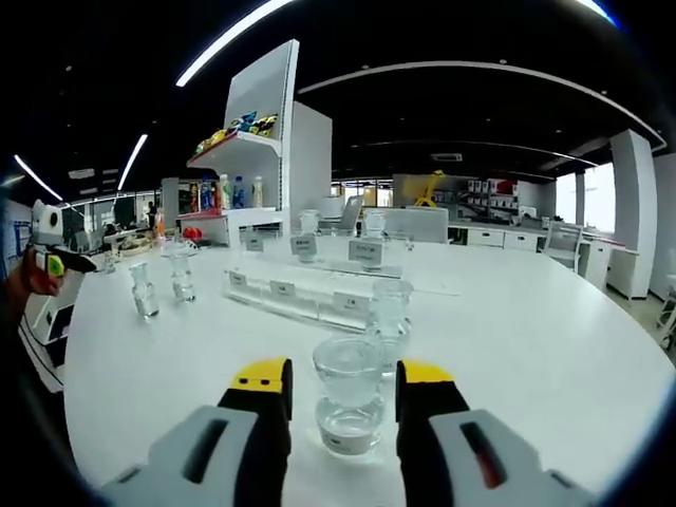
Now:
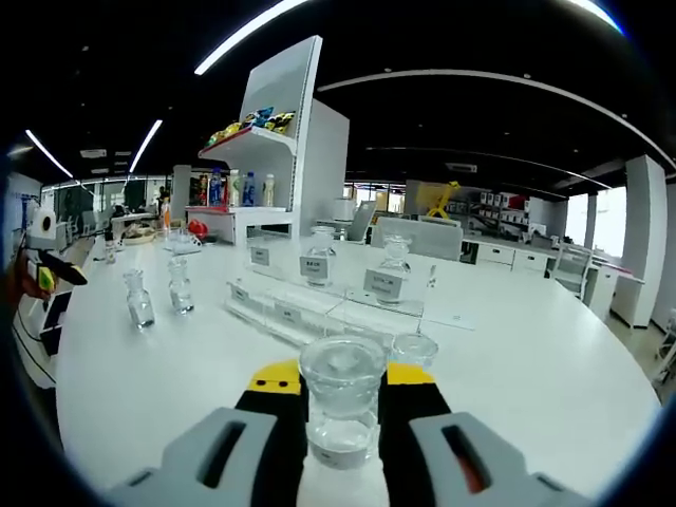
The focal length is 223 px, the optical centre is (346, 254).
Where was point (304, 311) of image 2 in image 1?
[297, 284]
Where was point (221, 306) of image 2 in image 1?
[220, 294]
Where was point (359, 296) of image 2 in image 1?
[346, 267]
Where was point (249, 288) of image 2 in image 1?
[246, 273]
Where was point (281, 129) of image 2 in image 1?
[265, 132]
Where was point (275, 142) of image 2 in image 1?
[260, 144]
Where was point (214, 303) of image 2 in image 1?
[214, 292]
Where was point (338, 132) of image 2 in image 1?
[321, 132]
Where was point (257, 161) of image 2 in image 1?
[244, 165]
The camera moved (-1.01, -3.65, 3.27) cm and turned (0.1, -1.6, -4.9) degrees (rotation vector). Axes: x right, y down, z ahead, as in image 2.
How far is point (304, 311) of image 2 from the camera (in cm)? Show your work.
In image 1: (297, 284)
Lens distortion: small
With the camera's turn undone = (297, 284) rotated by (-0.1, 1.6, 4.9) degrees = (301, 280)
Parallax in y = 280 - 311 = -31 px
Pixels from centre = 280 - 254 = 26 px
Depth = (focal length * move down - pixels from centre * move ahead) / parallax = (223 * (-3.65) - 26 * 3.27) / (-31) = (-813.95 - 85.02) / (-31) = -898.97 / (-31) = 29.0 cm
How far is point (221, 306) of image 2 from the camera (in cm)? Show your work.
In image 1: (220, 294)
Lens distortion: too large to triangulate
Estimated depth ~ 36.0 cm
